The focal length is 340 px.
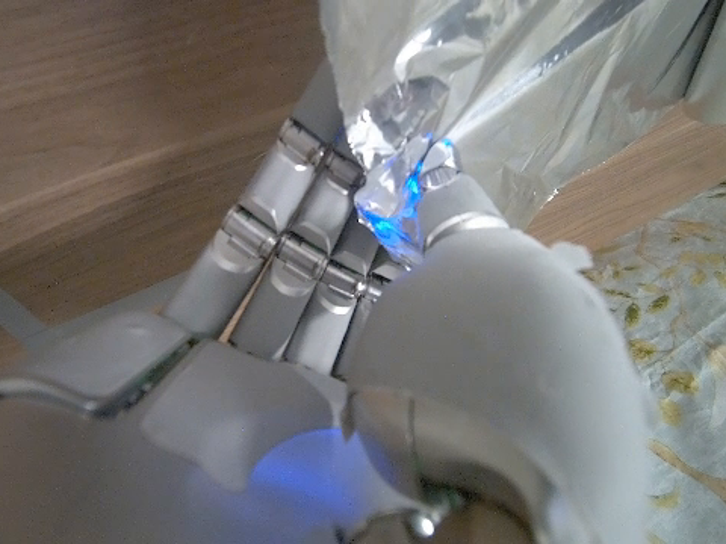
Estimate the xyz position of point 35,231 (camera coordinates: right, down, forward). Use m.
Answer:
(-0.199, -0.023, 0.183)

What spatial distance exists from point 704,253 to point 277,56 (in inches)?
24.56

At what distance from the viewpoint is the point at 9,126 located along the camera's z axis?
15.4cm

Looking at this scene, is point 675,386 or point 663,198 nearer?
point 675,386

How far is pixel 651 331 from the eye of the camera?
0.45 metres

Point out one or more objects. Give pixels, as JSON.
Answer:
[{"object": "foil", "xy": [469, 76]}]

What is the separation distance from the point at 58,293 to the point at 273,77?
198mm

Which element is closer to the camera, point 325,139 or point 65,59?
point 325,139

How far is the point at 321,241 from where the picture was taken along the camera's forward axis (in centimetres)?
11.2

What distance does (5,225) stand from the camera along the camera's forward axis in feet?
0.57

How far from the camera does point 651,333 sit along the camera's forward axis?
1.478ft

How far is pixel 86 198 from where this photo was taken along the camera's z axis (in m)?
0.19

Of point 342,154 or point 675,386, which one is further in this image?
point 675,386

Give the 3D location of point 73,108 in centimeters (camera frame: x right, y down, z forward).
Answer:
(-15.4, -8.1, 16.4)

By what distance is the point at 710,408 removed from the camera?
0.38 meters

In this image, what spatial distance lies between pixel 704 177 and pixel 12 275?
36.42 inches

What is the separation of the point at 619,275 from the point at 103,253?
627mm

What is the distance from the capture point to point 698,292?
0.48 meters
